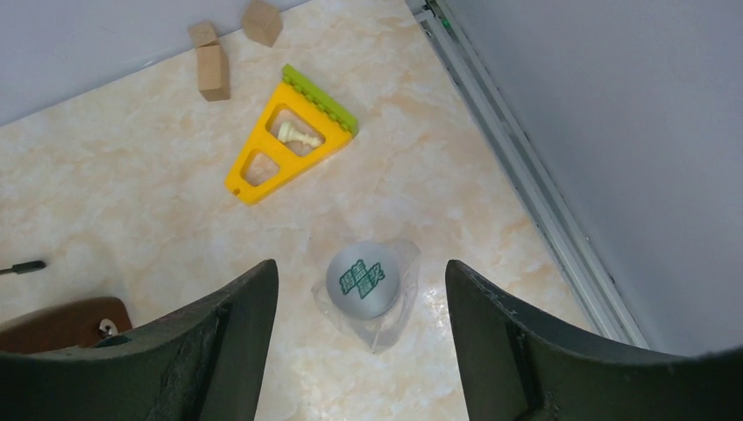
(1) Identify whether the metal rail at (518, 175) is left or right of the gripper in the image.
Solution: right
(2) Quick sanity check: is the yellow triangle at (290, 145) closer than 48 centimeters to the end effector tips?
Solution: yes
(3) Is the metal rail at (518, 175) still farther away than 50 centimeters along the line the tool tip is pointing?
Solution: no
